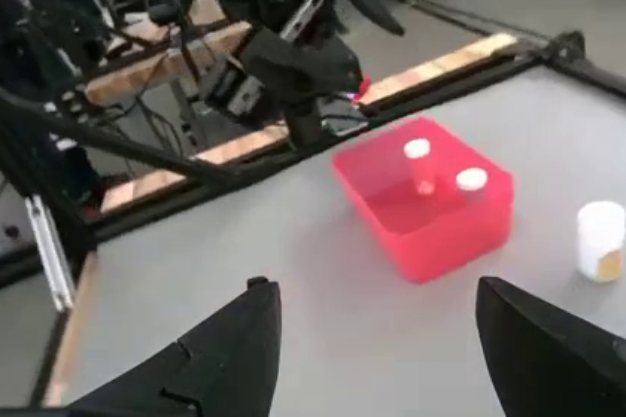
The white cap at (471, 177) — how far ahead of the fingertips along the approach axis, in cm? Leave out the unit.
34.2
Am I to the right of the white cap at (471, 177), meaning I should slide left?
No.
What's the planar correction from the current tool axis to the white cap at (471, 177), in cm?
right: 10.5, then down: 6.4
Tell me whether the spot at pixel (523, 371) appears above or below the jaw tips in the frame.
Below.
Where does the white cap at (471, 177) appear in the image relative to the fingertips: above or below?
Above.
